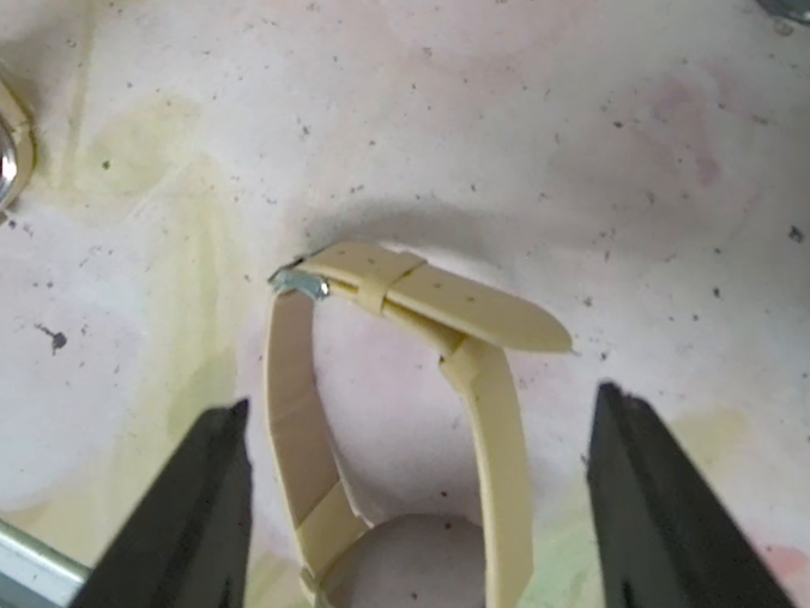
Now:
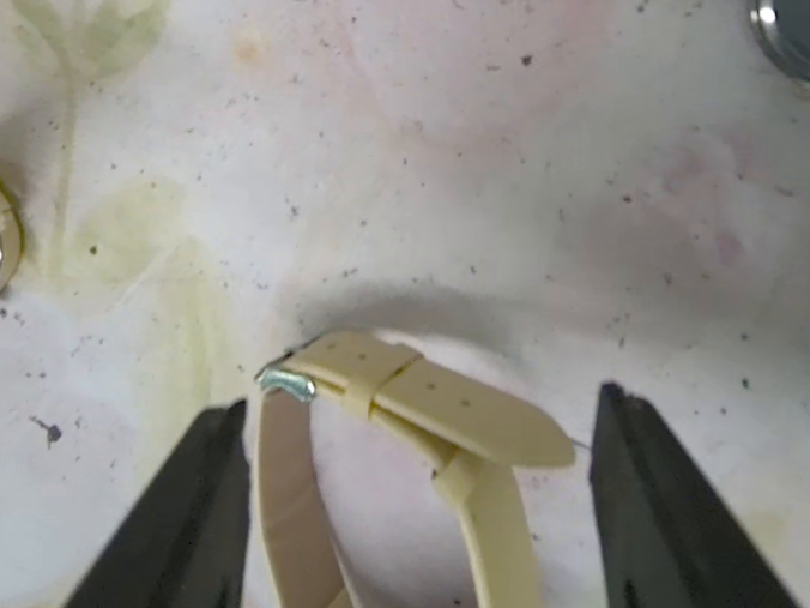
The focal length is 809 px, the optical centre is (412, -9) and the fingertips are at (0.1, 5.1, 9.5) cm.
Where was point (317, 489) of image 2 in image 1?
[317, 392]
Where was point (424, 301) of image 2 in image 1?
[426, 216]
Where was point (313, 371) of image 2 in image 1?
[326, 271]
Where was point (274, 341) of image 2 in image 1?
[282, 252]
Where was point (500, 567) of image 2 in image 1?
[497, 445]
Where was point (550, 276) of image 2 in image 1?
[544, 194]
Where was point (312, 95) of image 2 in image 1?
[327, 21]
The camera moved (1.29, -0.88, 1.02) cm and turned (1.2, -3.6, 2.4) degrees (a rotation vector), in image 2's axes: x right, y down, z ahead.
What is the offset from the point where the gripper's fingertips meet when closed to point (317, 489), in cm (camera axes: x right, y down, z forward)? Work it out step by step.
Same point in image 1: (317, 392)
Lens distortion: small
Without the rotation = (317, 392) rotated by (-1.2, 3.6, -2.4) degrees = (385, 414)
Disparity in y = 414 - 489 = -75 px
Pixels from centre = 414 - (-9) = 423 px
Depth = (focal length × move down - pixels from centre × move ahead) / disparity = (809 × (-0.88) - 423 × 1.02) / (-75) = (-711.92 - 431.46) / (-75) = -1143.38 / (-75) = 15.2 cm
Right of the camera ≈ -1.8 cm
Down from the camera ≈ 8.8 cm
From the fingertips = (right, down, depth) - fingertips = (-1.8, 8.8, 15.2) - (0.1, 5.1, 9.5) = (-1.9, 3.7, 5.7) cm
Is that point where the fingertips would close? no
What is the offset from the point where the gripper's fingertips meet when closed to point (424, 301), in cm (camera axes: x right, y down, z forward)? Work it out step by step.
Same point in image 1: (426, 216)
Lens distortion: small, but non-square pixels can throw off triangulation
Estimated depth ≈ 15.4 cm
Right of the camera ≈ 0.2 cm
Down from the camera ≈ 5.5 cm
From the fingertips = (right, down, depth) - fingertips = (0.2, 5.5, 15.4) - (0.1, 5.1, 9.5) = (0.1, 0.4, 5.9) cm
Is that point where the fingertips would close? no
